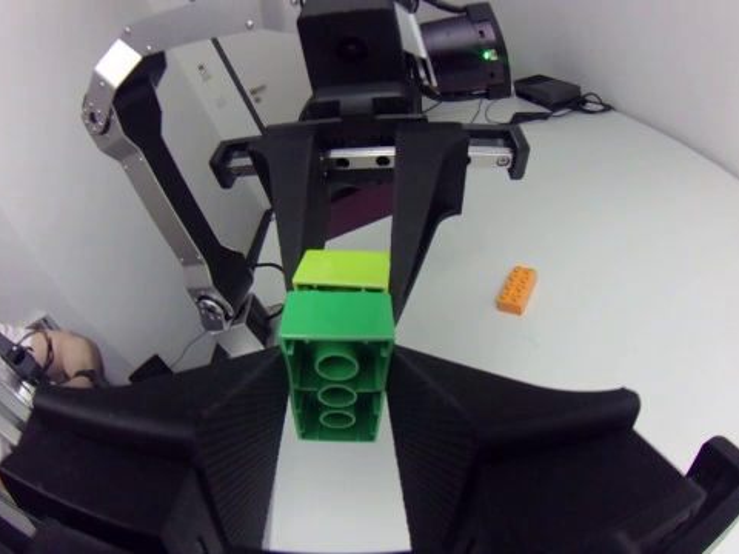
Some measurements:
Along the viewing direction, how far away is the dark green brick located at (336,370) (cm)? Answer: About 11.0 cm.
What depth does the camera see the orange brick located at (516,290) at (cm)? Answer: About 39.7 cm.
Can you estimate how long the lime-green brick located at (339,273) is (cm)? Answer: About 3.1 cm.
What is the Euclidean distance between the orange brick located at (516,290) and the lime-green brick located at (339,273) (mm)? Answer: About 353 mm.
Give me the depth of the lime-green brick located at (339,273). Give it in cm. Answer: About 12.0 cm.
